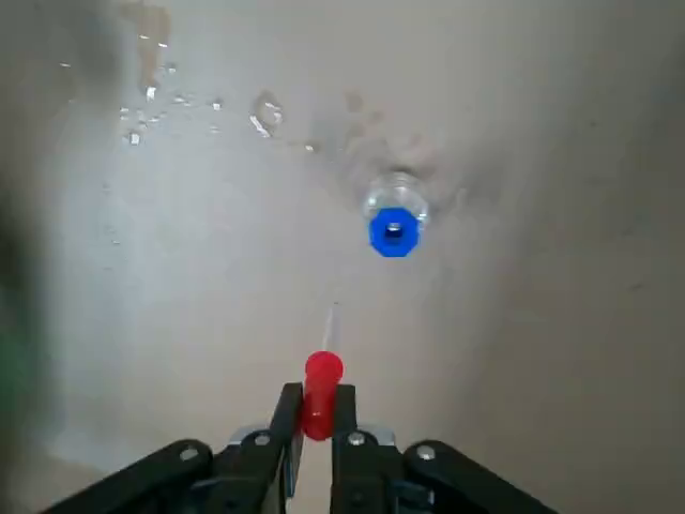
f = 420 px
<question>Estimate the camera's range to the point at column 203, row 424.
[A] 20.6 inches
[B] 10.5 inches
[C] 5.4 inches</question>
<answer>A</answer>
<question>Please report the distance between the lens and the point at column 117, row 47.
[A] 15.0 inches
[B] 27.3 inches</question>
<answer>A</answer>
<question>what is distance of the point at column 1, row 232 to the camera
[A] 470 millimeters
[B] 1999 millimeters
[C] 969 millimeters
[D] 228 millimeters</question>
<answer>A</answer>
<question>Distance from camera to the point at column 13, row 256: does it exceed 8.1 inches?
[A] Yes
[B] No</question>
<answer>A</answer>
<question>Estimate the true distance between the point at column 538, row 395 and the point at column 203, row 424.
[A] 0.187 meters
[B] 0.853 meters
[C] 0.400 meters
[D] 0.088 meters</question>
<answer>C</answer>
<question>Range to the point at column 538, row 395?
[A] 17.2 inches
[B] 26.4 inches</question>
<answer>A</answer>
